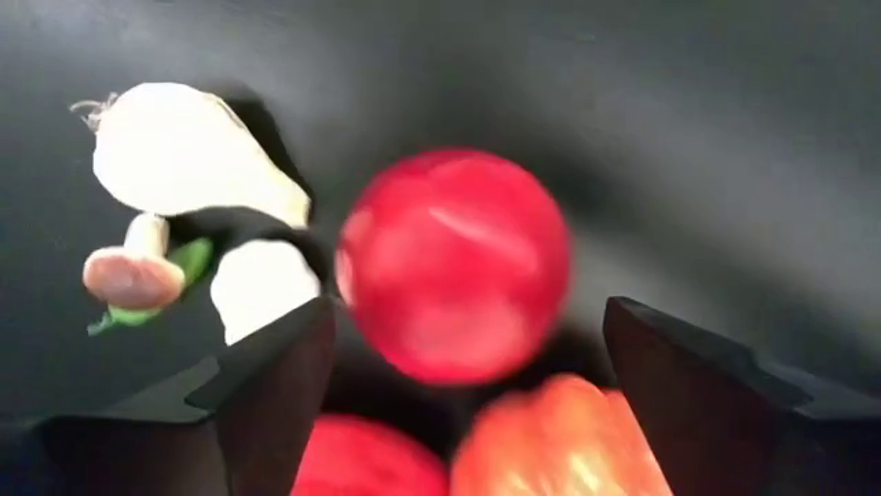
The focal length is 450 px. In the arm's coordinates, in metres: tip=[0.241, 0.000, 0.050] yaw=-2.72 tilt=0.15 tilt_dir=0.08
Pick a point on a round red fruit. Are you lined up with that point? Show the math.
Round red fruit: pixel (454, 269)
Spot straight below the gripper: (480, 322)
Error right in the picture ≈ -0.006 m
Error up in the picture ≈ 0.015 m
Picture right, in the arm's axes = (cos(yaw), sin(yaw)) = (cos(-2.72), sin(-2.72)) = (-0.912, -0.409)
Picture up, in the arm's axes = (-sin(yaw), cos(yaw)) = (0.409, -0.912)
Move = error right × picture right + error up × picture up = -0.006 × (-0.912, -0.409) + 0.015 × (0.409, -0.912) = (0.012, -0.011) m
New position = tip + move = (0.241, 0.000) + (0.012, -0.011) = (0.253, -0.011) m
Length of the move = √(0.012² + (-0.011)²) = 0.016 m
Lined up (within 0.02 m)? 0.016 < 0.02, so yes
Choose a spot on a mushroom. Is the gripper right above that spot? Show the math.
Mushroom: pixel (131, 276)
Spot straight below the gripper: (480, 322)
Error right in the picture ≈ -0.114 m
Error up in the picture ≈ -0.003 m
Picture right, in the arm's axes = (cos(yaw), sin(yaw)) = (cos(-2.72), sin(-2.72)) = (-0.912, -0.409)
Picture up, in the arm's axes = (-sin(yaw), cos(yaw)) = (0.409, -0.912)
Move = error right × picture right + error up × picture up = -0.114 × (-0.912, -0.409) + (-0.003) × (0.409, -0.912) = (0.103, 0.049) m
New position = tip + move = (0.241, 0.000) + (0.103, 0.049) = (0.344, 0.049) m
Length of the move = √(0.103² + 0.049²) = 0.114 m
Lined up (within 0.02 m)? 0.114 ≥ 0.02, so no
